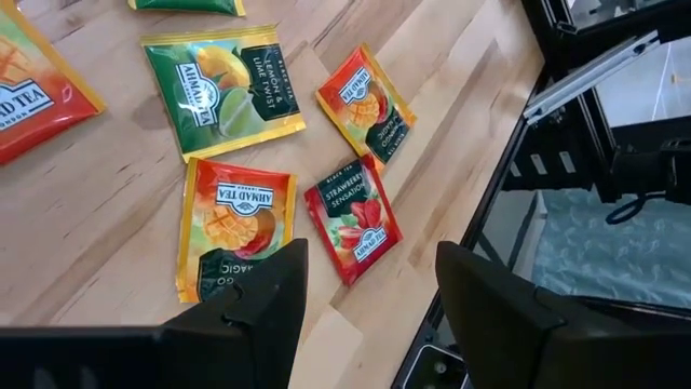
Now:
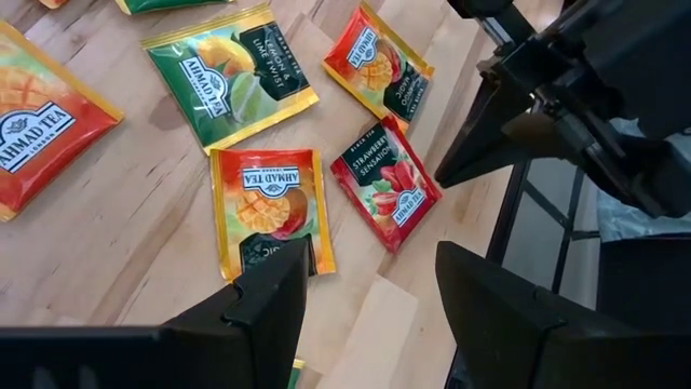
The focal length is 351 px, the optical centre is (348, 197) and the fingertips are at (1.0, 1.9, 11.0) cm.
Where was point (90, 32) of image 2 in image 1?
[88, 16]
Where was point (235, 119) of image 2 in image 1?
[220, 131]
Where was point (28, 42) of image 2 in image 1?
[19, 13]
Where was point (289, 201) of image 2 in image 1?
[258, 221]
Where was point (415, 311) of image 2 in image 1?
[358, 346]
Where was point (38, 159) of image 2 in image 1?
[2, 136]
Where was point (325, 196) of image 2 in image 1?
[294, 222]
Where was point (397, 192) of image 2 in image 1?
[362, 229]
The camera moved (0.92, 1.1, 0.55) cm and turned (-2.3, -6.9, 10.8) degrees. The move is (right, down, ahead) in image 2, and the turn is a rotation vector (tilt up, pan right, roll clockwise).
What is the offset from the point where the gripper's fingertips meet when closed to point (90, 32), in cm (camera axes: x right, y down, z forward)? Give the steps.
Match in image 1: (88, 16)
Lens distortion: small
Without the rotation = (88, 16) rotated by (2.3, 6.9, -10.8) degrees = (117, 59)
Shift in x = 117 − 90 = 27 px
Pixels from centre = 117 − 348 = -231 px
Depth = (focal length × move right − pixels from centre × move ahead) / shift = (351 × 0.92 − (-231) × 0.55) / 27 = (322.92 − (-127.05)) / 27 = 449.97 / 27 = 16.7 cm
Right of the camera ≈ -12.5 cm
Down from the camera ≈ -7.9 cm
Offset = (right, down, depth) − fingertips = (-12.5, -7.9, 16.7) − (1.0, 1.9, 11.0) = (-13.5, -9.8, 5.7) cm
Would the fingertips close on that exact spot? no
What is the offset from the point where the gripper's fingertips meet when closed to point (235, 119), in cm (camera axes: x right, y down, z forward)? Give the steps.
Match in image 1: (220, 131)
Lens distortion: small
Without the rotation = (220, 131) rotated by (2.3, 6.9, -10.8) degrees = (254, 140)
Shift in y = 140 − 119 = 21 px
Pixels from centre = 140 − 197 = -57 px
Depth = (focal length × move down − pixels from centre × move ahead) / shift = (351 × 1.1 − (-57) × 0.55) / 21 = (386.1 − (-31.35)) / 21 = 417.45 / 21 = 19.9 cm
Right of the camera = (x − centre x) × depth / focal length = (235 − 348) × 19.9 / 351 = -6.4 cm
Down from the camera = (y − centre y) × depth / focal length = (119 − 197) × 19.9 / 351 = -4.4 cm
Offset = (right, down, depth) − fingertips = (-6.4, -4.4, 19.9) − (1.0, 1.9, 11.0) = (-7.4, -6.3, 8.9) cm
Would the fingertips close on that exact spot? no
